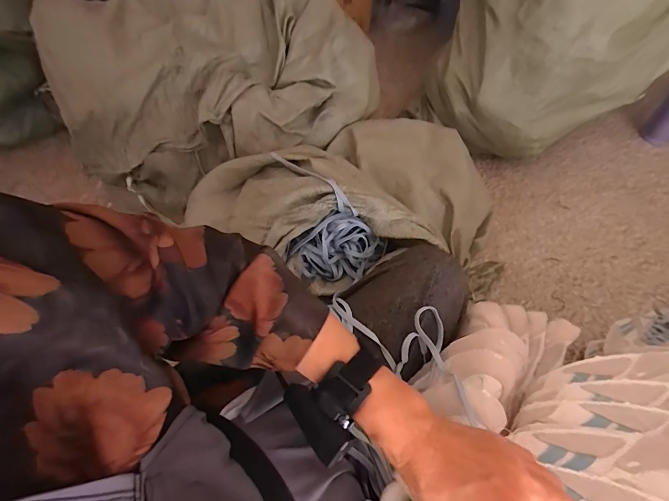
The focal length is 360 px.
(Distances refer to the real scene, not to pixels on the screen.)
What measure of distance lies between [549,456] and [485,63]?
94.5 cm

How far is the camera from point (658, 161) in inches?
44.97

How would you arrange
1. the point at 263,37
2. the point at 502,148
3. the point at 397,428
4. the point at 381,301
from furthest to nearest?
the point at 502,148 > the point at 263,37 > the point at 381,301 > the point at 397,428

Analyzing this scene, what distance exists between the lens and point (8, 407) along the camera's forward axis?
152mm

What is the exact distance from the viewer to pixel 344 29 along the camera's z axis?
78.0 cm

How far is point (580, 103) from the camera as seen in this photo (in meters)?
0.950

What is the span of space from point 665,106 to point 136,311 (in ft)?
5.050

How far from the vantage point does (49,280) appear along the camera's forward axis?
16.0cm

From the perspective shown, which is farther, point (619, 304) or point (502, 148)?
point (502, 148)

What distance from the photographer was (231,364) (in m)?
0.325

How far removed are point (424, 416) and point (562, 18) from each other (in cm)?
98.0

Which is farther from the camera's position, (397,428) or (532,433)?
(532,433)

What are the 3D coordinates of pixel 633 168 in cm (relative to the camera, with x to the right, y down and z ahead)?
(93.7, -25.8, 113.2)

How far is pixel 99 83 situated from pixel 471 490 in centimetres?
110.2

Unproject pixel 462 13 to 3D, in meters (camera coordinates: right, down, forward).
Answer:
(0.353, -0.654, 0.995)

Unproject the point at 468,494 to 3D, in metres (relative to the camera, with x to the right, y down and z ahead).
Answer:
(0.092, 0.167, 0.246)

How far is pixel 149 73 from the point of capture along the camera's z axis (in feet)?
2.563

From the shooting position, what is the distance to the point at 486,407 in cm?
39.8

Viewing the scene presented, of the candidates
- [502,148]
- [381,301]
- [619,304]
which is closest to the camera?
[381,301]

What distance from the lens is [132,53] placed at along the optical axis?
29.72 inches

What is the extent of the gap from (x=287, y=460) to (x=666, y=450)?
0.348 m

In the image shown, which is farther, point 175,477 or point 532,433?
point 532,433

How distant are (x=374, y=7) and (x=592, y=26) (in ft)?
2.542
